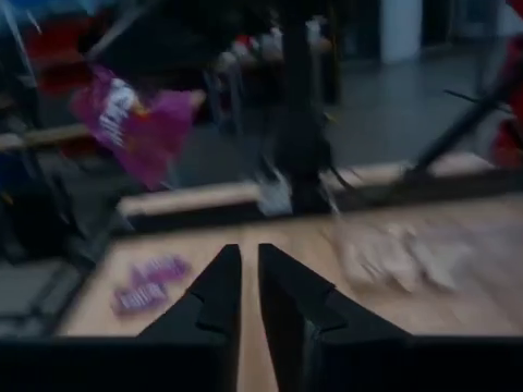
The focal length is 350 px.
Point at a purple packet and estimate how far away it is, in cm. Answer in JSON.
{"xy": [140, 298], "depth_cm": 49.6}
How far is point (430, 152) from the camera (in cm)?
55.8
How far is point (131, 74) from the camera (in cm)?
17.6
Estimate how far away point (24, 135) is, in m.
2.454
